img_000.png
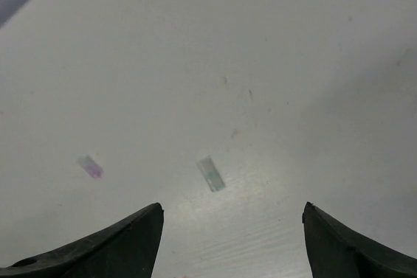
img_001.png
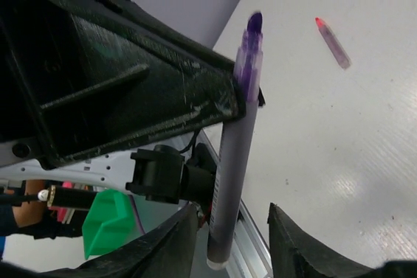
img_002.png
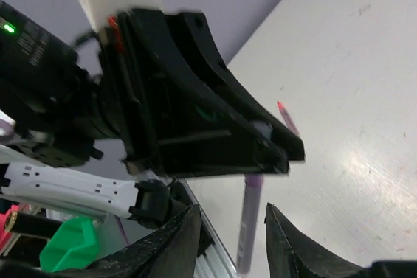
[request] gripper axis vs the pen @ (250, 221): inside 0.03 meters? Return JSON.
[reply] {"answer": false}
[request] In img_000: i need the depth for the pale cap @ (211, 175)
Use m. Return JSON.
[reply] {"answer_m": 0.340}
